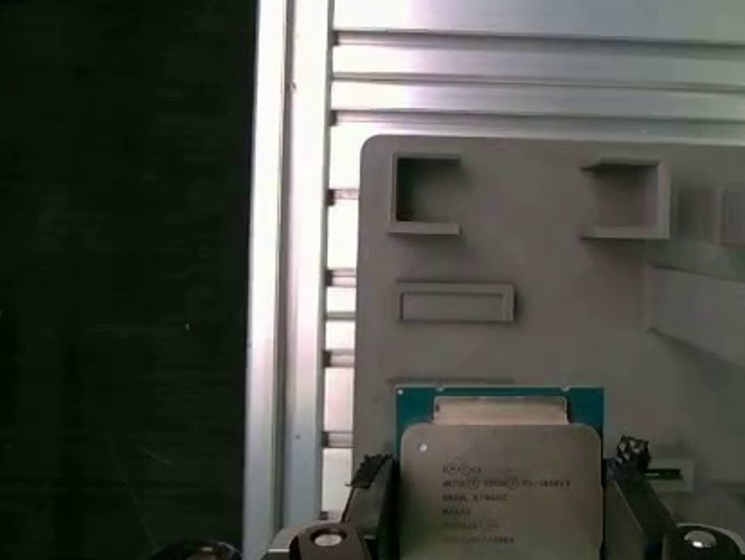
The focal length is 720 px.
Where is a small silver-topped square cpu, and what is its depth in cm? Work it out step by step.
Pixel: (499, 496)
Opposite edges: (402, 505), (601, 505)
Size in pixels = 601 − 402 = 199 px
Physical size ≈ 4.2 cm
Depth = focal length × physical size / size in pixels = 720 × 4.2 / 199 = 15.2 cm
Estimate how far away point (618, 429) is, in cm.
35.2
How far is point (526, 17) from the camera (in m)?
0.361
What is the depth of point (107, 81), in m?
1.183
